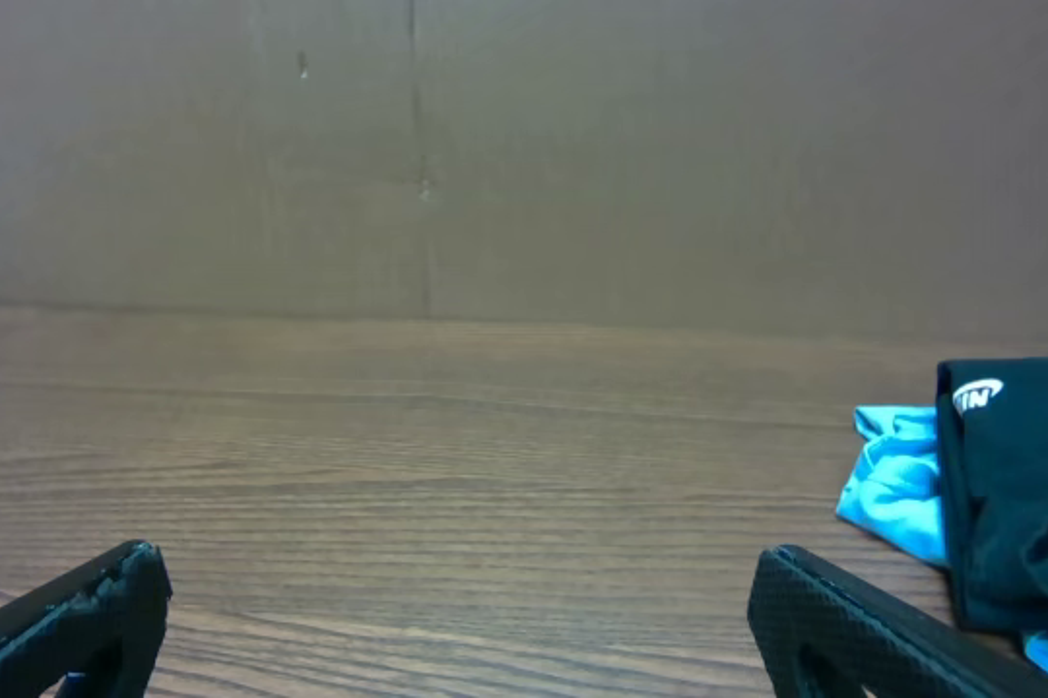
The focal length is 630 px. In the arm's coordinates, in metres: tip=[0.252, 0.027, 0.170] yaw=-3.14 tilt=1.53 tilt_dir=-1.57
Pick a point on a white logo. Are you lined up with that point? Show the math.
White logo: pixel (975, 394)
Going straight down, the gripper lands: below the picture
Gap right in the picture ≈ 0.288 m
Gap up in the picture ≈ 0.236 m
Picture right, in the arm's axes = (cos(yaw), sin(yaw)) = (cos(-3.14), sin(-3.14)) = (-1.000, -0.002)
Picture up, in the arm's axes = (-sin(yaw), cos(yaw)) = (0.002, -1.000)
Move = gap right × picture right + gap up × picture up = 0.288 × (-1.000, -0.002) + 0.236 × (0.002, -1.000) = (-0.288, -0.237) m
New position = tip + move = (0.252, 0.027) + (-0.288, -0.237) = (-0.036, -0.210) m
Distance to move = √((-0.288)² + (-0.237)²) = 0.373 m
Lined up (within 0.02 m)? 0.373 ≥ 0.02, so no
